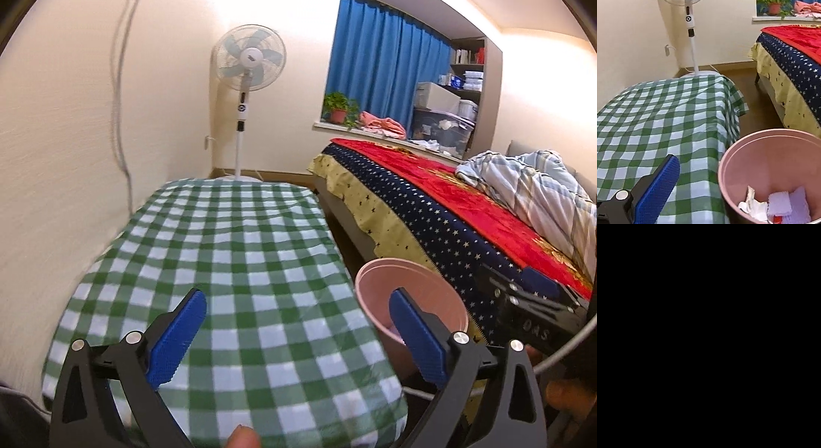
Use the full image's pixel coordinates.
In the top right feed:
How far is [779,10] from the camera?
5.347ft

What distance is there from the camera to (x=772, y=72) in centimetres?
80.4

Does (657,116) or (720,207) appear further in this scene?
(657,116)

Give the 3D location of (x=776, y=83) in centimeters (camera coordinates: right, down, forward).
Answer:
(28.4, -12.1, 73.9)

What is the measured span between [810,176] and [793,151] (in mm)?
79

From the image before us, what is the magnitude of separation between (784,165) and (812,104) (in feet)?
0.563

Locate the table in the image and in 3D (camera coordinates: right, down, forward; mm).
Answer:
(645, 130), at (-172, 50, 478)

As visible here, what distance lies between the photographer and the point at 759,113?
3.619 feet

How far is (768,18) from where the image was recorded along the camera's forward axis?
1.486 metres

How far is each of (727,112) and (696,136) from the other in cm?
17.3

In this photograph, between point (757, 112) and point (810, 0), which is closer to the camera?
point (757, 112)

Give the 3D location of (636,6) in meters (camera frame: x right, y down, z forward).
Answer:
(-0.458, -0.585, 0.894)

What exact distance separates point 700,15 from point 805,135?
4.885ft

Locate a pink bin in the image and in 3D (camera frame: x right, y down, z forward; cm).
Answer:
(778, 149), at (16.4, 9.1, 41.7)

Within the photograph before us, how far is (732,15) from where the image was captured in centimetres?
150.3

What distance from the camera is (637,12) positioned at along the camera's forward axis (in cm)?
91.7

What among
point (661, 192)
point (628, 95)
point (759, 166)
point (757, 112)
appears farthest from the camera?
point (757, 112)

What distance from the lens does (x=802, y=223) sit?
0.338 m

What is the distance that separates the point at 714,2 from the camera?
144.9cm
